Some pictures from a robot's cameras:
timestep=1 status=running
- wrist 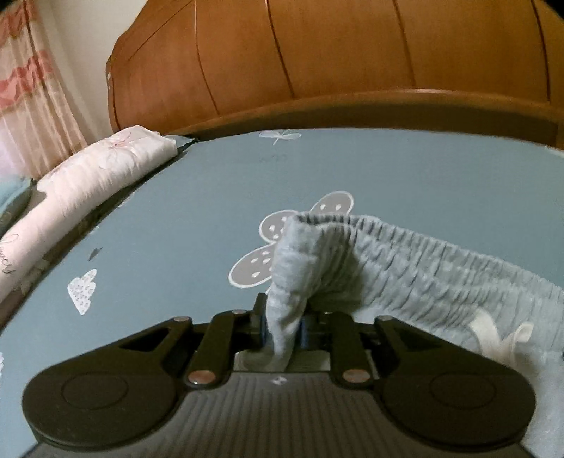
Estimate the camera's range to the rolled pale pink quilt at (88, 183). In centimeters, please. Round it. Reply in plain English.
52cm, roughly.
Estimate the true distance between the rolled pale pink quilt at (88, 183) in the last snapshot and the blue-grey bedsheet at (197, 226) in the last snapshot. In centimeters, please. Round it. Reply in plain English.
I get 41cm.
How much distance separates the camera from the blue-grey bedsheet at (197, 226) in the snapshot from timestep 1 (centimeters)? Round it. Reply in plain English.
About 36cm.
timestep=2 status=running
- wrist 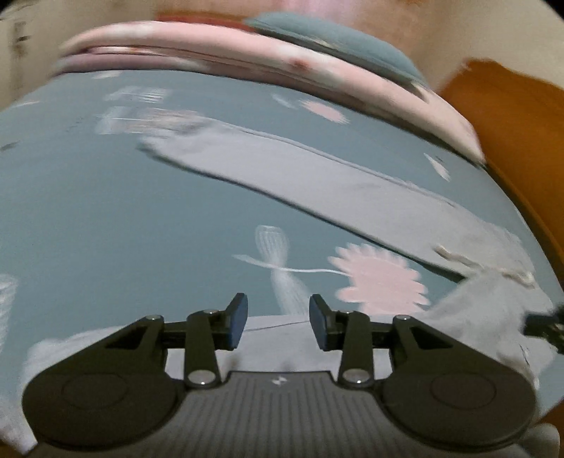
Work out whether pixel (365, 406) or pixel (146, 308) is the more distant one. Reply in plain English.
Looks like pixel (146, 308).
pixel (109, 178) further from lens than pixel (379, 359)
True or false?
true
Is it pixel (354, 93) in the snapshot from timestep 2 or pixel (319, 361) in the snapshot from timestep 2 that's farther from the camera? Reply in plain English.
The more distant is pixel (354, 93) in the snapshot from timestep 2.
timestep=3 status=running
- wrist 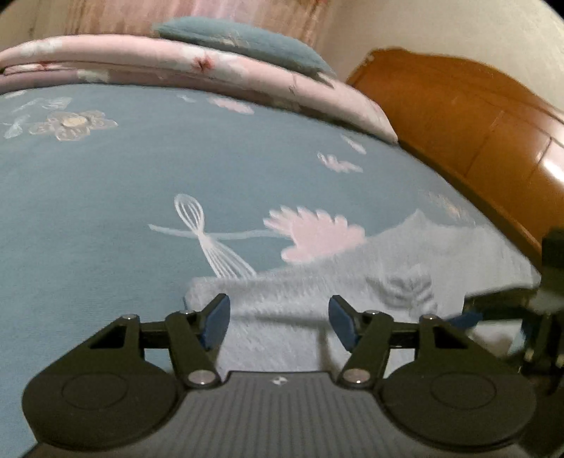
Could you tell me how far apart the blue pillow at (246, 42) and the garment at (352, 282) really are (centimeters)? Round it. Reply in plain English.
About 94cm, straight-line.
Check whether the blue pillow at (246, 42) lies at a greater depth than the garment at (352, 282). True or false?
true
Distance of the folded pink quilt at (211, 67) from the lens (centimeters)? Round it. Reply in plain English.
It's roughly 71cm from the lens.
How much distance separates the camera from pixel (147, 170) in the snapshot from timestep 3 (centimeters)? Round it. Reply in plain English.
About 28cm.
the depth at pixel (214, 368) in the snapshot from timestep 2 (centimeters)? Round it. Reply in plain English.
About 6cm from the camera.
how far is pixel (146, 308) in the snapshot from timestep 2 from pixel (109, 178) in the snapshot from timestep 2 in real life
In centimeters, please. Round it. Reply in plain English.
About 21cm, straight-line.
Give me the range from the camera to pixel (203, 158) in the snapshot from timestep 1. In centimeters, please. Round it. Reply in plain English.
Around 61cm.
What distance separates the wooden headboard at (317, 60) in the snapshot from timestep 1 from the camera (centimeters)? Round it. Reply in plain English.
42cm from the camera.
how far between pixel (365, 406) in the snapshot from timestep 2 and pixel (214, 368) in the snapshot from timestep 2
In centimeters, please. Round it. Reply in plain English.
4cm or so.
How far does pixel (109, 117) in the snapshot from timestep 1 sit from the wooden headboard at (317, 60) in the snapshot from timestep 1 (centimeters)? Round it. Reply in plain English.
122cm or so.
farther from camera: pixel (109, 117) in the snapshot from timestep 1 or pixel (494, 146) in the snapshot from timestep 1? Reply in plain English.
Pixel (109, 117) in the snapshot from timestep 1, it's more distant.
